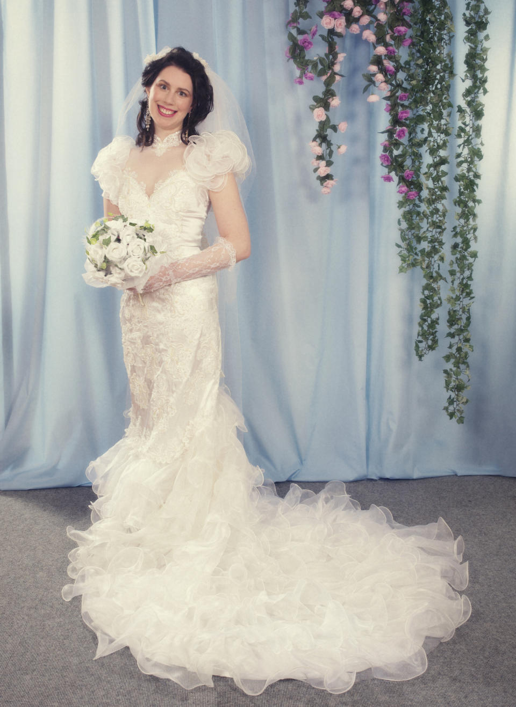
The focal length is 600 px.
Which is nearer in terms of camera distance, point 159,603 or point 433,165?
point 159,603

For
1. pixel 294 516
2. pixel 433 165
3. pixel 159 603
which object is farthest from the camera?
pixel 433 165

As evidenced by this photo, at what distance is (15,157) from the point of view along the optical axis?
3.50 m

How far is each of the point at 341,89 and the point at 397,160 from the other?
0.55 m

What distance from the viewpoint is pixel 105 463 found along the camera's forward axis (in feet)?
8.81

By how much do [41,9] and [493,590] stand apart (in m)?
3.76

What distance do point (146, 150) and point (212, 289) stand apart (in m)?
0.68

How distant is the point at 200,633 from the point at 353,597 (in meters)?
0.60

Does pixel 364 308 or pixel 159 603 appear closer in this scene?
pixel 159 603

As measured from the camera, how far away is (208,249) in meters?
2.46

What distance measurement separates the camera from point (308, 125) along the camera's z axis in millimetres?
3475

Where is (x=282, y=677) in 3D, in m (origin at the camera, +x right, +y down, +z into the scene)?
(0.08, 1.05, 1.94)

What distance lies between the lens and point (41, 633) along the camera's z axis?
7.24 feet

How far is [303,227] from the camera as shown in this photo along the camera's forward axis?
3576mm

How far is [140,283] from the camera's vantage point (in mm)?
2299

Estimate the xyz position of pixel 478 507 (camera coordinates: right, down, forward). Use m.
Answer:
(1.22, 0.86, 3.33)

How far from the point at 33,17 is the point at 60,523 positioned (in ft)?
9.18

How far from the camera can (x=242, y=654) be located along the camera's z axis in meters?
1.97

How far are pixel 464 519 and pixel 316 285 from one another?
1.55m

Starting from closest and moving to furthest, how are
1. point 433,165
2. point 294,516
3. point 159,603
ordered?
1. point 159,603
2. point 294,516
3. point 433,165

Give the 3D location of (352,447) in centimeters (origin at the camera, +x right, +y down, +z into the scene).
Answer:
(58, 58, 372)

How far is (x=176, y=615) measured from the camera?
83.0 inches

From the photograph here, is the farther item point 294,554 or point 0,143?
point 0,143
